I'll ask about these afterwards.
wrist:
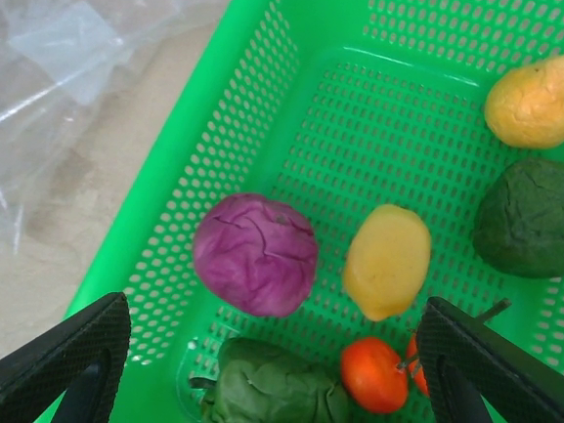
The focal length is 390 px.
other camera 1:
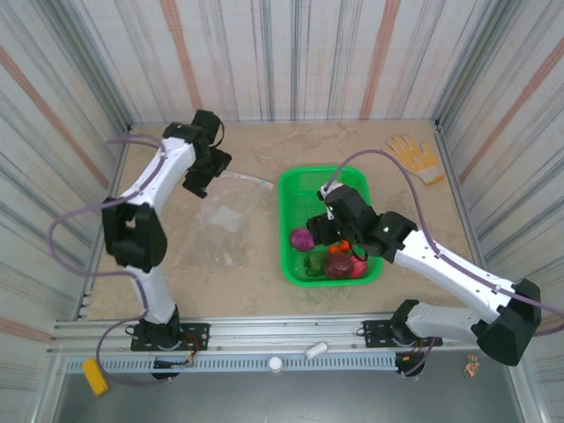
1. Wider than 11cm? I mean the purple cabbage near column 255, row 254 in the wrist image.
no
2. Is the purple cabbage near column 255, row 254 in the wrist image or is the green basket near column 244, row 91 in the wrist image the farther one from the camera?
the green basket
